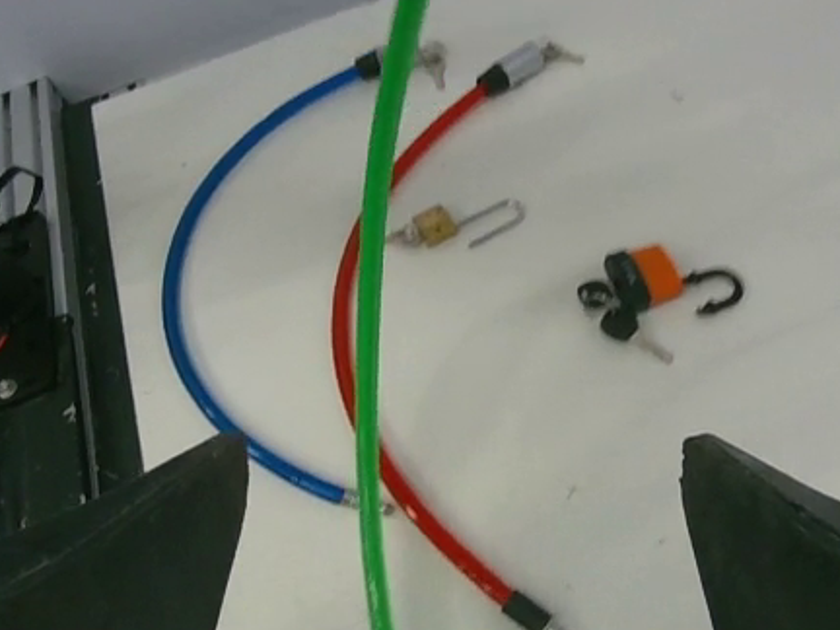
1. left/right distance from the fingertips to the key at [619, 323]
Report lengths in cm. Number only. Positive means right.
+10.3
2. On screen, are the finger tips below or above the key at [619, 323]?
below
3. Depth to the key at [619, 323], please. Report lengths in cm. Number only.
52.0
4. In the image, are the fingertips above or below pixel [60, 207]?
below
